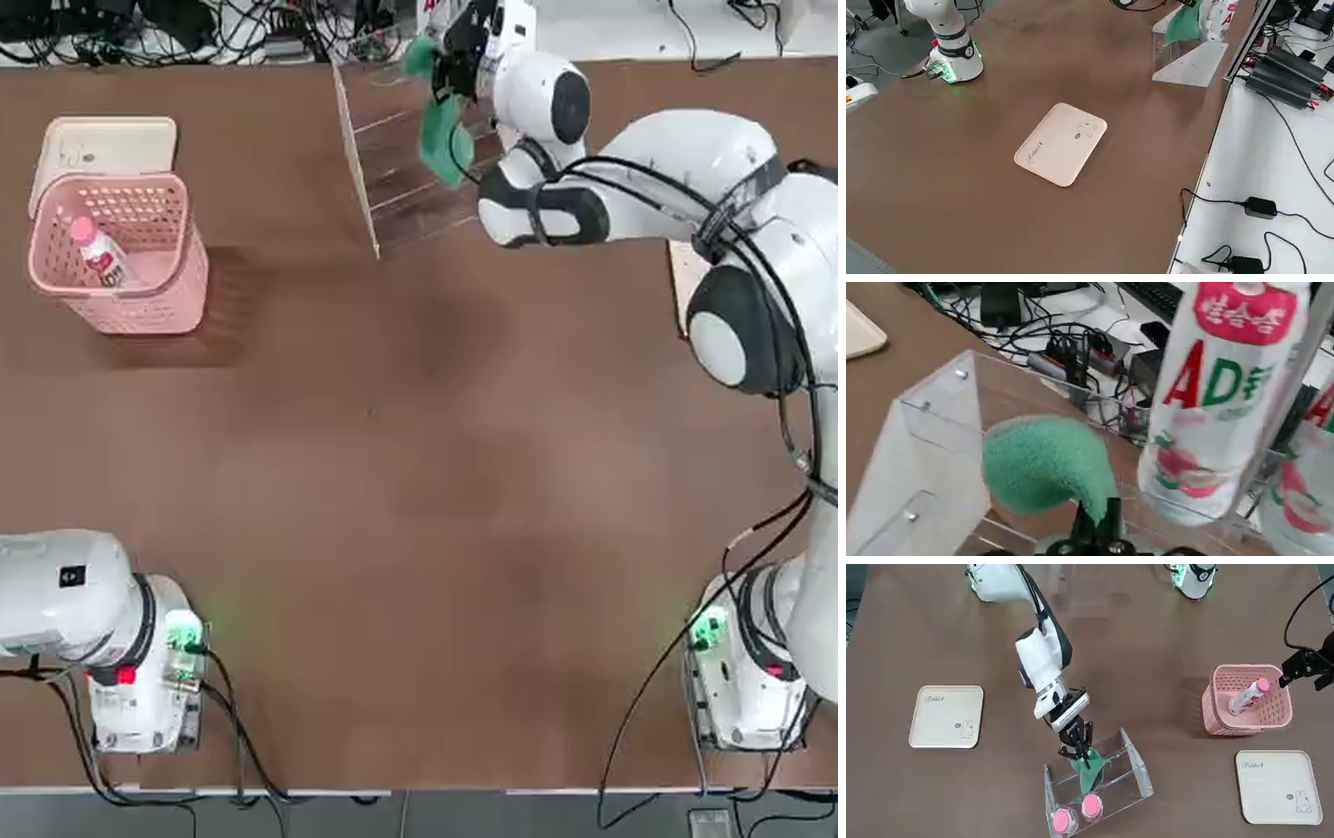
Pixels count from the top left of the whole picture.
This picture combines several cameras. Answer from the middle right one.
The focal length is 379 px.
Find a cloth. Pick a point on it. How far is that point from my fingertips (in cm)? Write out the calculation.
Where the fingertips would meet: at (1102, 514), depth ≈ 15.6 cm
Cloth: at (1044, 462), depth ≈ 14.6 cm
Forward = object depth - fingertip depth = 14.6 - 15.6 = -1.0 cm
Right of the fingertips ≈ -2.2 cm
Down from the fingertips ≈ -2.3 cm
Distance = √(forward² + right² + down²) = √((-1.0)² + (-2.2)² + (-2.3)²) = 3.3 cm
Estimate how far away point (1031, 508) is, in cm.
15.4
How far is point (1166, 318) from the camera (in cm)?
90.4
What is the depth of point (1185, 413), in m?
0.19
